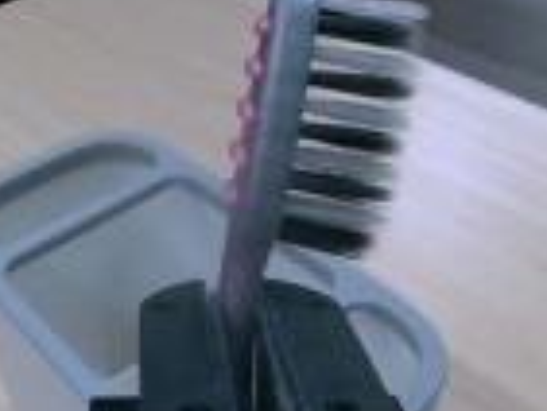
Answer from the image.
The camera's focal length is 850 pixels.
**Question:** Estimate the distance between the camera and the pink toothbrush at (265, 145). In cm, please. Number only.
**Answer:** 9.3

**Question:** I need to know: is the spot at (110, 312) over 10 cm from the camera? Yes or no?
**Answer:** yes

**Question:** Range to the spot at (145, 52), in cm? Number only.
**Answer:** 57.6

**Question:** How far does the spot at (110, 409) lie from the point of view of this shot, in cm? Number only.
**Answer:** 8.8

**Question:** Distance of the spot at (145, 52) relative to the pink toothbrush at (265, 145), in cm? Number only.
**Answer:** 50.0

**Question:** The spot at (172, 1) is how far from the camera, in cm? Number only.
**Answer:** 63.4

